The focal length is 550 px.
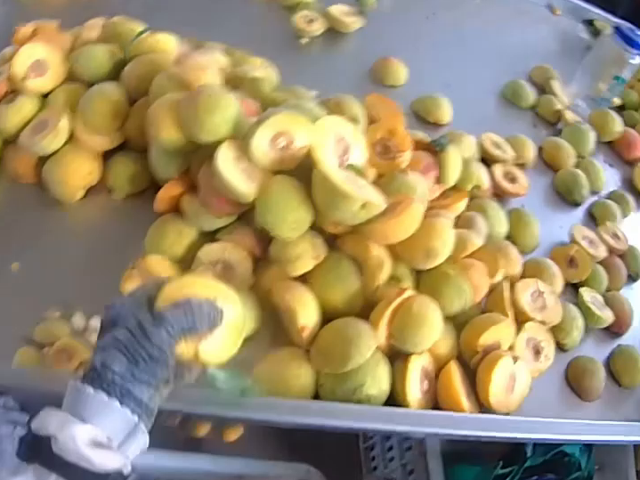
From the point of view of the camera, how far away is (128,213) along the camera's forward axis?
598mm

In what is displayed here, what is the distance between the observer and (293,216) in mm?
523

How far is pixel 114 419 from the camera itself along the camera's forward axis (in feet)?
1.066

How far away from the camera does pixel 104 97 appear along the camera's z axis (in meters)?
0.572

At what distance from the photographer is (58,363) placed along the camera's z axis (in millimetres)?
463

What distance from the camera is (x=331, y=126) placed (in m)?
0.555

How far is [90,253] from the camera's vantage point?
55.2 cm

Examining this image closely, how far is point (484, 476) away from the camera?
1.989 ft

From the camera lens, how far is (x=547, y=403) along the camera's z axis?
1.966 feet
